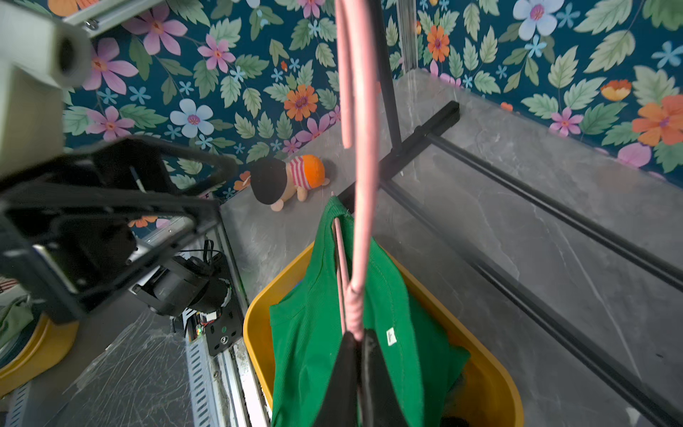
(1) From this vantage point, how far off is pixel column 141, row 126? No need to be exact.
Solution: 54 centimetres.
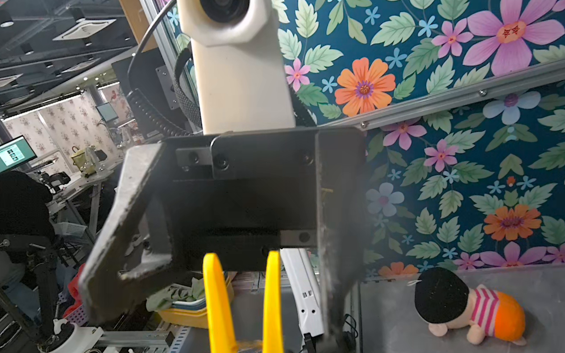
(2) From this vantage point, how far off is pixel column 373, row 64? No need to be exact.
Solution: 67 centimetres.
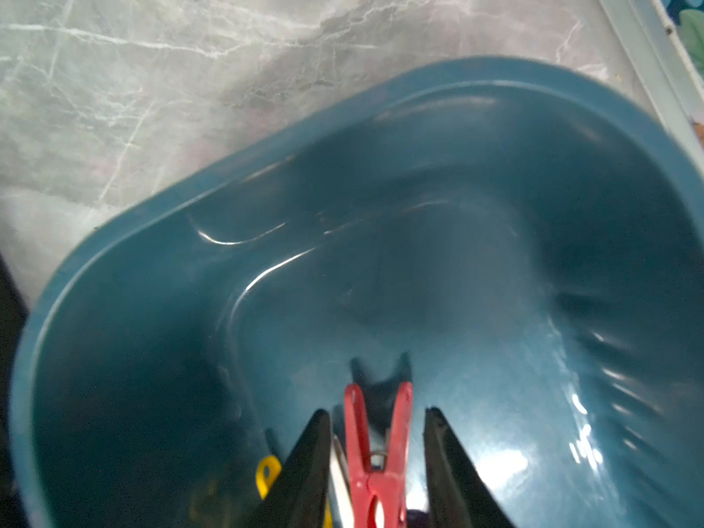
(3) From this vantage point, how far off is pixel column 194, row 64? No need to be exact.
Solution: 15 centimetres.
